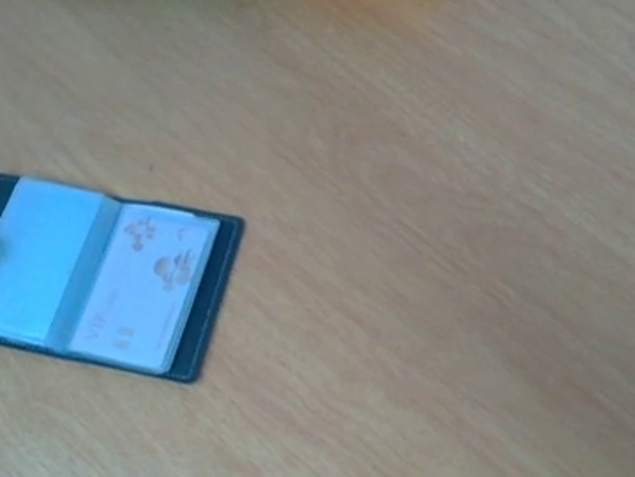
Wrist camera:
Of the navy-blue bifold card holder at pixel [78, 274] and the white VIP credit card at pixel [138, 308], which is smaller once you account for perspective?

The white VIP credit card.

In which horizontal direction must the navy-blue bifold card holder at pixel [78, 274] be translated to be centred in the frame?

Right.

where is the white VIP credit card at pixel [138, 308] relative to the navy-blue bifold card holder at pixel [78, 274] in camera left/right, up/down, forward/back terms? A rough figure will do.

4 cm right, then 2 cm down, then 1 cm back.

